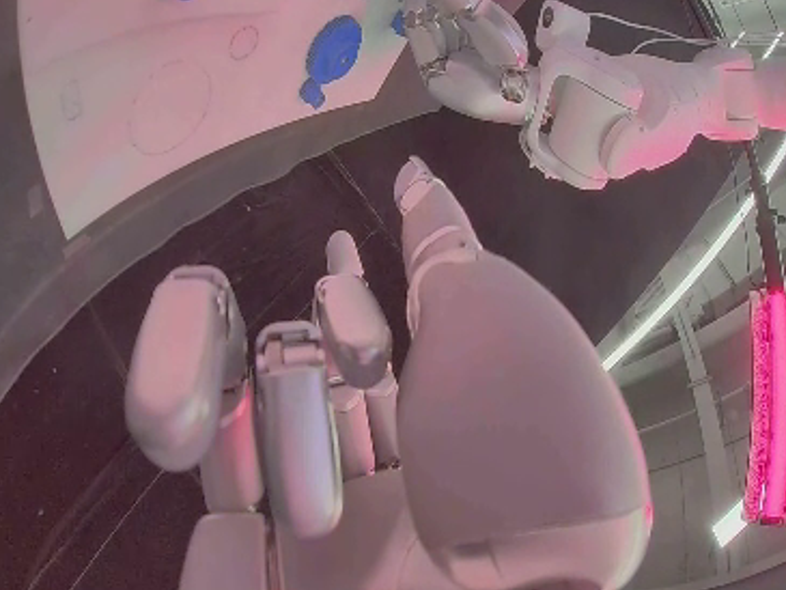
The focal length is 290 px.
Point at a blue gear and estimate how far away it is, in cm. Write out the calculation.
Position in the image: (332, 52)
Opposite edges: (317, 80), (352, 21)
Size in the image = √((352 − 317)² + (80 − 21)²) = 69 px
Physical size ≈ 5.6 cm
Distance from the camera = focal length × physical size / size in the image = 290 × 5.6 / 69 = 23.5 cm
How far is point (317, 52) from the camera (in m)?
0.21
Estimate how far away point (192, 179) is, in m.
0.21
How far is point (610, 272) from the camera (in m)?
1.06
